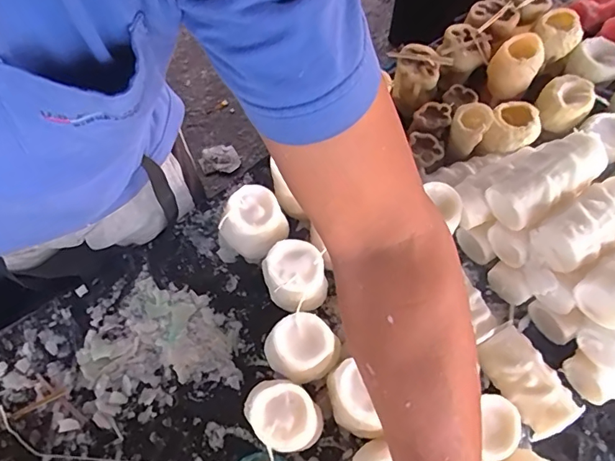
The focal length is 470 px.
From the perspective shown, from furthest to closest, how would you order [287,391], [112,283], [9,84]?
[112,283], [287,391], [9,84]

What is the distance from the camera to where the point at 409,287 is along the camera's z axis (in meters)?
0.299

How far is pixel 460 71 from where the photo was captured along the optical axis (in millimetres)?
689

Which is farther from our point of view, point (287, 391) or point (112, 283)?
point (112, 283)

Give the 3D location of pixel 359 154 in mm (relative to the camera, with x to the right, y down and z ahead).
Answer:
(30, -44, 275)

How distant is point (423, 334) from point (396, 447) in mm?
92

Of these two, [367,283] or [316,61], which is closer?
[316,61]

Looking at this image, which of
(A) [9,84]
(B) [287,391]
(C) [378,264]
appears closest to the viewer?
(A) [9,84]

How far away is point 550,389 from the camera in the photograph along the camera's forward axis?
1.697 feet

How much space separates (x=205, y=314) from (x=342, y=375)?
21.4cm

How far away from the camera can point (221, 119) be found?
4.957ft

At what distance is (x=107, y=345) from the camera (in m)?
0.589

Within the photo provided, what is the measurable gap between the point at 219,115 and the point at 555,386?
4.124ft

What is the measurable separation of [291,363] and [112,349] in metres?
0.247

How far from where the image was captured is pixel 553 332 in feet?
1.901

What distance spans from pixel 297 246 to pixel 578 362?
34.9 cm

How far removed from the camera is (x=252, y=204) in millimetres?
559

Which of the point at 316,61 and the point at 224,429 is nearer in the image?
the point at 316,61

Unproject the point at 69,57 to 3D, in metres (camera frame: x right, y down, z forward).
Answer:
(-0.119, -0.087, 0.238)

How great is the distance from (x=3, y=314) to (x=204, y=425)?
770 millimetres

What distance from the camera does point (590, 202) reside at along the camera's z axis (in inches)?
19.41

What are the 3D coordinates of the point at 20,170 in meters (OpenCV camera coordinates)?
(-0.183, -0.038, 0.302)

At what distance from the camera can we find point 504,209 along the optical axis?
52.4 cm
